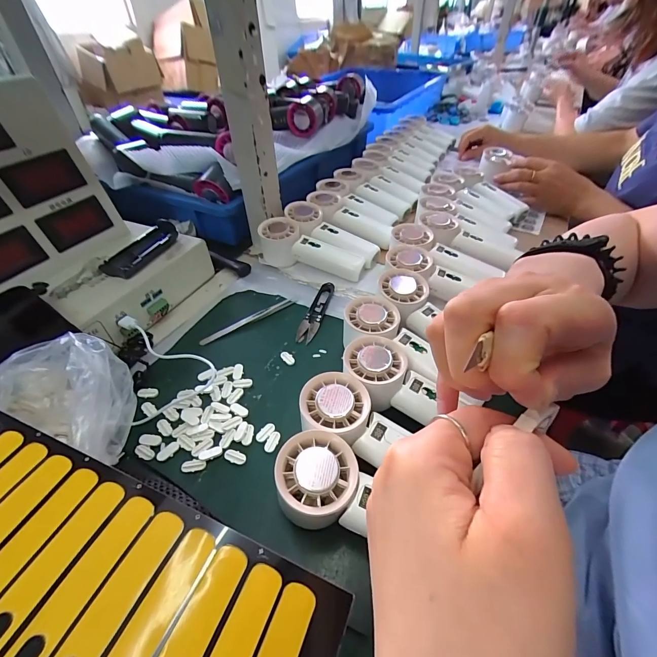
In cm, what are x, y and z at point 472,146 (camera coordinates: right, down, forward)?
(35.1, -44.3, 82.2)

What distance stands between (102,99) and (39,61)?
2119 mm

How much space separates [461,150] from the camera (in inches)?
32.67

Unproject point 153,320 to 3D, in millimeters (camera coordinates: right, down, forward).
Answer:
(-215, -10, 415)

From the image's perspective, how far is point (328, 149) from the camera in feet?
2.23

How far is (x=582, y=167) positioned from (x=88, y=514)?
1012 mm

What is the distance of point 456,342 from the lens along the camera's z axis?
13.7 cm

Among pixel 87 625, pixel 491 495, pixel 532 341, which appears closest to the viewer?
pixel 491 495

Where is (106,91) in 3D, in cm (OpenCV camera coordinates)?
(-137.7, -146.9, 209.4)

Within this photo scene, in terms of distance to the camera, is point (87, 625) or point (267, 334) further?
point (267, 334)

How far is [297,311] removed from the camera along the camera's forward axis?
437 mm

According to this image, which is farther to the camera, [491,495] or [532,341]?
[532,341]

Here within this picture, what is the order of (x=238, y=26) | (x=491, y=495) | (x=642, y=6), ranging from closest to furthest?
(x=491, y=495) < (x=238, y=26) < (x=642, y=6)

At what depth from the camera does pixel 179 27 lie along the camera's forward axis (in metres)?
2.05

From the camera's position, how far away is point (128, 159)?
52.9 cm

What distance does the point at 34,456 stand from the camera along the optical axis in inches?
7.92

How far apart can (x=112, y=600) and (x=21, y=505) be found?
78mm

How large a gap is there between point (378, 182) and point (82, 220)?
0.47 metres

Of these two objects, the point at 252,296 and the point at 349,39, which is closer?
the point at 252,296

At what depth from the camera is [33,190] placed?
38.5 centimetres

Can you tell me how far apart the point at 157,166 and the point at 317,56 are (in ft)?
3.72

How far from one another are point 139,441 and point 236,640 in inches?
8.04

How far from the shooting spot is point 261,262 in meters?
0.50
